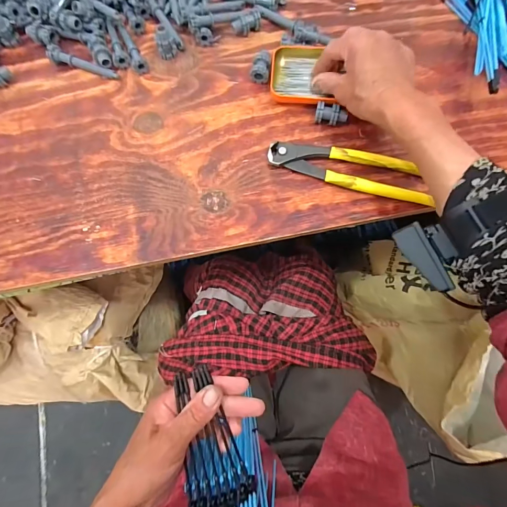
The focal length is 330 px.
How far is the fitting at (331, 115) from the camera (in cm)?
39.6
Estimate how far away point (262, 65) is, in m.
0.409
